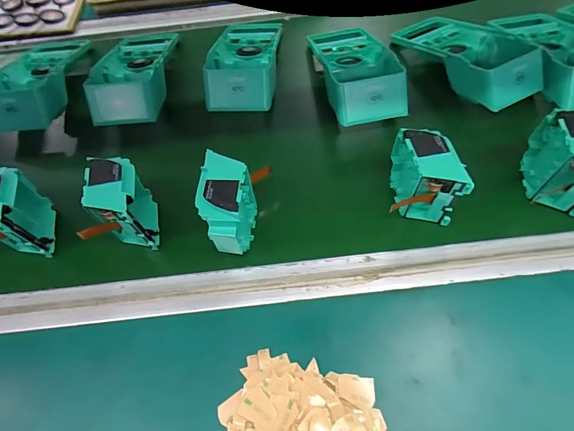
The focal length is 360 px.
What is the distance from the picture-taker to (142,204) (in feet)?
1.22

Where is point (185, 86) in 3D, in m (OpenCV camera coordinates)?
(-0.138, -0.175, 0.496)

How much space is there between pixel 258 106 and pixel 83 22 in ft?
1.18

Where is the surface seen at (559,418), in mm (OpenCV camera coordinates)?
(203, 152, 272)

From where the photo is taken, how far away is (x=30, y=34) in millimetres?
547

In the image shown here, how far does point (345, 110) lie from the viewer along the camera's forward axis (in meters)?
0.40

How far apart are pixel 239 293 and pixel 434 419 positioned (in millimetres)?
185

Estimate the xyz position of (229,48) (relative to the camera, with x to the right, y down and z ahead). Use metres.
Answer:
(-0.079, -0.228, 0.496)

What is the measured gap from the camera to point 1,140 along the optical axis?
0.47 m

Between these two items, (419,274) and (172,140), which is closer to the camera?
(419,274)

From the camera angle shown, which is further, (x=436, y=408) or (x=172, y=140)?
(x=172, y=140)

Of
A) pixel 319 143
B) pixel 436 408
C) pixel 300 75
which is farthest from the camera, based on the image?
pixel 300 75

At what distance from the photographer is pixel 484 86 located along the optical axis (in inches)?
15.72

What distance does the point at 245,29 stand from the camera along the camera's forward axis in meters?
0.52

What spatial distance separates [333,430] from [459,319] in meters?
0.14

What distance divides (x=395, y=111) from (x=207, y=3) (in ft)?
1.21

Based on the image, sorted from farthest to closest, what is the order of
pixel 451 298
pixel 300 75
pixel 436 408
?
pixel 300 75, pixel 451 298, pixel 436 408

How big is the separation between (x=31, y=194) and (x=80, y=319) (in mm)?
147

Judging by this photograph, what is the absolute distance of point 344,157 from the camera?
0.41m

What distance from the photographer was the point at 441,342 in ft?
0.98

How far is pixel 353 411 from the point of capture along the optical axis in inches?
10.81

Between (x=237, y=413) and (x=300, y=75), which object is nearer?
(x=237, y=413)

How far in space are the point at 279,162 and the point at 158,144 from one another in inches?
6.17
